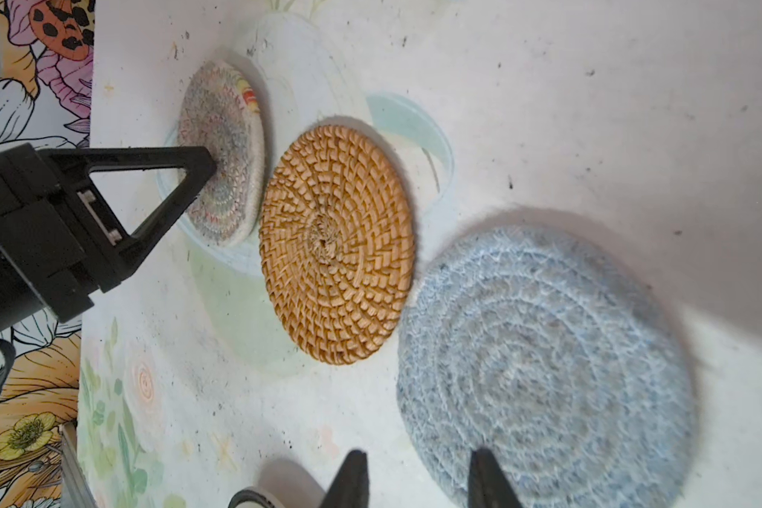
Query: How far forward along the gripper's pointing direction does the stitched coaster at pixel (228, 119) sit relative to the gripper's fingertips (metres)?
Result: The stitched coaster at pixel (228, 119): 0.183 m.
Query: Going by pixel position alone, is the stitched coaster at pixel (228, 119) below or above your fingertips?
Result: The stitched coaster at pixel (228, 119) appears above the fingertips in the camera image.
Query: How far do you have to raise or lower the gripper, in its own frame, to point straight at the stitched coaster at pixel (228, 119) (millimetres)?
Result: Go 39 mm up.
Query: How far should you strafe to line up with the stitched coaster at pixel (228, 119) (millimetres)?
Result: My estimate is 109 mm left.
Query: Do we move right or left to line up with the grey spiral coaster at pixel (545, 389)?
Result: Right for the grey spiral coaster at pixel (545, 389).
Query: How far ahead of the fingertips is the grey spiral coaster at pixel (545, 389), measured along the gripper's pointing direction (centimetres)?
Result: 3.6 cm ahead.
